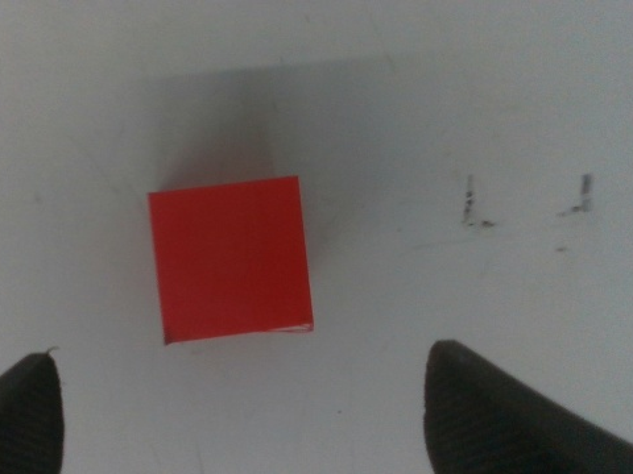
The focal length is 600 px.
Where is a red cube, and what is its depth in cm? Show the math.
Location: (228, 258)
Opposite edges: (156, 268), (307, 252)
Size in the image = √((307 - 156)² + (268 - 252)²) = 152 px
Physical size ≈ 4.8 cm
Distance from the camera = focal length × physical size / size in the image = 600 × 4.8 / 152 = 18.9 cm
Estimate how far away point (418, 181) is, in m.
0.240
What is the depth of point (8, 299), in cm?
23.7
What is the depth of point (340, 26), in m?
0.235
